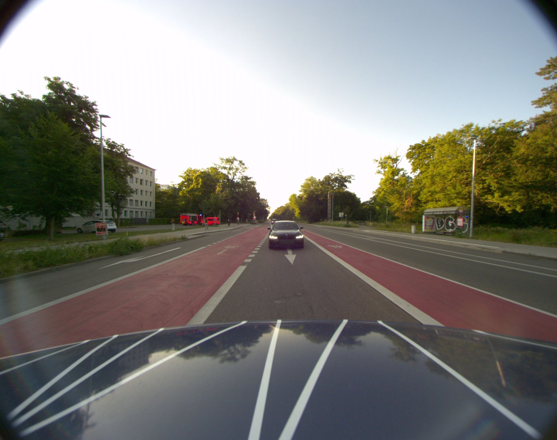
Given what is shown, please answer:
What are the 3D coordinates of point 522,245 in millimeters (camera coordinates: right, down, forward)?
(16375, 1579, 13209)

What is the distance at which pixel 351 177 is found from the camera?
76.6 meters

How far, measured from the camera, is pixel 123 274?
649cm

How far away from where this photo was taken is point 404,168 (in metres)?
51.1

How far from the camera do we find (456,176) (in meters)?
32.2

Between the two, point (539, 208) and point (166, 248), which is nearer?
point (166, 248)

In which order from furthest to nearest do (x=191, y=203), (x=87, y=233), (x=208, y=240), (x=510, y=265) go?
1. (x=191, y=203)
2. (x=87, y=233)
3. (x=208, y=240)
4. (x=510, y=265)

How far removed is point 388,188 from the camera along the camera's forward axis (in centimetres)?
5277

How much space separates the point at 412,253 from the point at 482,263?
2.56m

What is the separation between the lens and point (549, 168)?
2904cm

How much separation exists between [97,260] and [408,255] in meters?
13.9

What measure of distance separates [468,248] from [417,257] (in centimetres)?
658

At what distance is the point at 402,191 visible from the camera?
3953cm

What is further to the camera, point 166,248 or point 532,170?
point 532,170

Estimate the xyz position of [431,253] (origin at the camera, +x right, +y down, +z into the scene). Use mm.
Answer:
(7852, 1615, 10090)

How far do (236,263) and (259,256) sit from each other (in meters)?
1.56

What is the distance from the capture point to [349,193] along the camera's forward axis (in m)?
70.9

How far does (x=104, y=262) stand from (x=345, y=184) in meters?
72.6

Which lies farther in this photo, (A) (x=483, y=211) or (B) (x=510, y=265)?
(A) (x=483, y=211)

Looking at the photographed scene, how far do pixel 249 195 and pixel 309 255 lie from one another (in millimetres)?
54814

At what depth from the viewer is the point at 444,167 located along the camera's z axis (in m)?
29.2

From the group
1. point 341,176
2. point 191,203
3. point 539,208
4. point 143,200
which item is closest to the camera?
point 539,208

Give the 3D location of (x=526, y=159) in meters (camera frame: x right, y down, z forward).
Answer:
(38.62, -9.82, 30.59)
